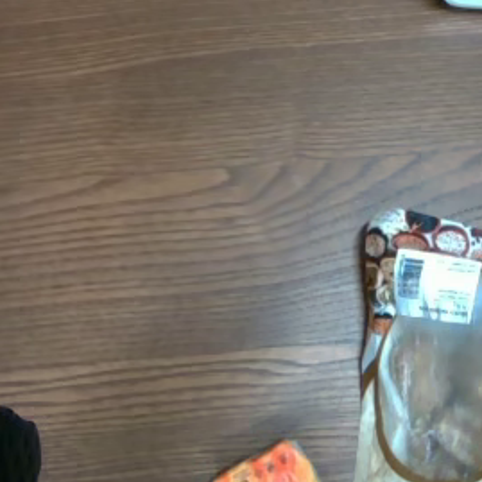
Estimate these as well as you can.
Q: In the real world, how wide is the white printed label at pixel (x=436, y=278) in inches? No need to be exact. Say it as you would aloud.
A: Two inches
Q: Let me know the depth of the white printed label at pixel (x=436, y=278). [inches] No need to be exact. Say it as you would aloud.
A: Thirteen inches
